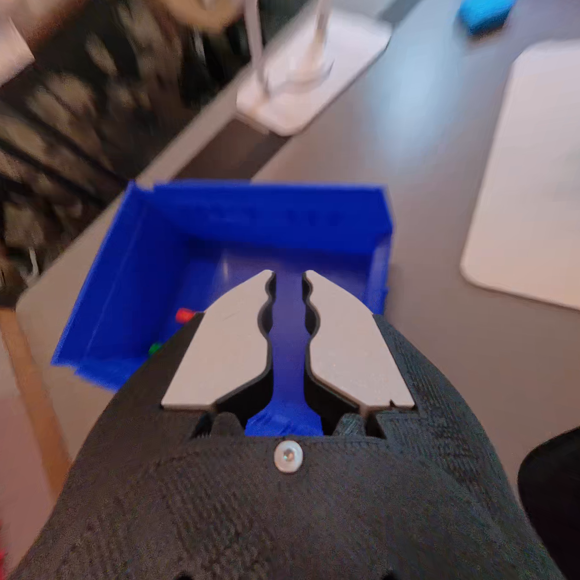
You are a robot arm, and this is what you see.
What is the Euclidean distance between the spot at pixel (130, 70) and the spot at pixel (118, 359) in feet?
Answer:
7.4
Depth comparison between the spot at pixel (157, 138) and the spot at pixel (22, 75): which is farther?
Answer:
spot at pixel (157, 138)
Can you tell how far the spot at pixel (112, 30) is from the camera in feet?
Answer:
4.5
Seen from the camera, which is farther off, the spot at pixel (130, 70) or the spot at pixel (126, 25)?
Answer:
spot at pixel (126, 25)
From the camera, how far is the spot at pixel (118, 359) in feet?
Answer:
0.9
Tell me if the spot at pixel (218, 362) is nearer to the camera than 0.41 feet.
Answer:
yes
